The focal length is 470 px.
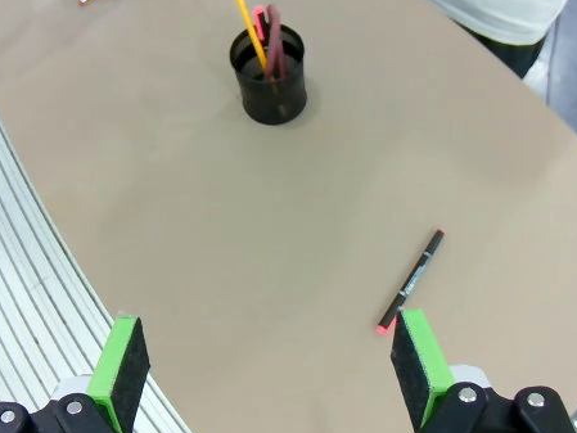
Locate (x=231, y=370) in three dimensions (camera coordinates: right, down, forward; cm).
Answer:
(-6.0, 16.8, 48.7)

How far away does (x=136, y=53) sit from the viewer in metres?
0.617

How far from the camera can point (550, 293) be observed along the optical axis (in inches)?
19.17

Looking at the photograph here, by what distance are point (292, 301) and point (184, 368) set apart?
14.1 centimetres

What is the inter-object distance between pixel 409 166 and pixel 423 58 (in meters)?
0.162

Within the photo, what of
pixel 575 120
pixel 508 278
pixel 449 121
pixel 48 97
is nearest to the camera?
pixel 508 278

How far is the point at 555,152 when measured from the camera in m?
0.536

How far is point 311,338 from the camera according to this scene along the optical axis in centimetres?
49.3

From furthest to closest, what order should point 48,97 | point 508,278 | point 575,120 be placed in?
point 575,120 → point 48,97 → point 508,278

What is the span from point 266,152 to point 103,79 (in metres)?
0.268

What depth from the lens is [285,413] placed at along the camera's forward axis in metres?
0.470

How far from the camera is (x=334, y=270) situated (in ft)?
1.682

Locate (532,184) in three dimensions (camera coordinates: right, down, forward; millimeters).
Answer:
(304, -36, 526)

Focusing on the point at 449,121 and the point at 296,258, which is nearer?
the point at 296,258

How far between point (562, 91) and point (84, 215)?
70.06 inches

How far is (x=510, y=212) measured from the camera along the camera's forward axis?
518 mm

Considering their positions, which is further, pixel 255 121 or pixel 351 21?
pixel 351 21

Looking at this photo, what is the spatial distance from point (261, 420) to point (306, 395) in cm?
5.6

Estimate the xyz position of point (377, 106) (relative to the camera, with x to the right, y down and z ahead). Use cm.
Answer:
(11.2, -13.8, 56.9)

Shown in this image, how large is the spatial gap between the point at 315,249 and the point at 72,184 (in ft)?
1.059

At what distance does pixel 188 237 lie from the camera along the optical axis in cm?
53.4

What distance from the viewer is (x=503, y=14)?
0.660 meters

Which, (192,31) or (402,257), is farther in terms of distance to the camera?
(192,31)
